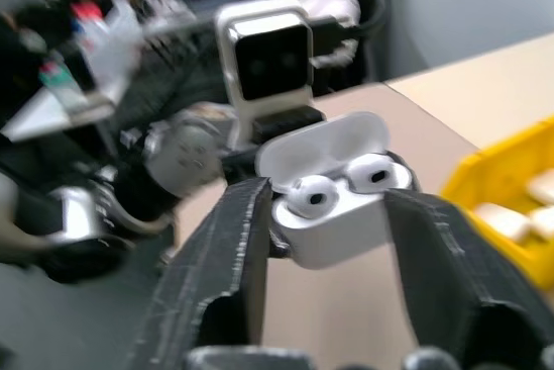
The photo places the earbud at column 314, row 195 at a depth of 14 cm.
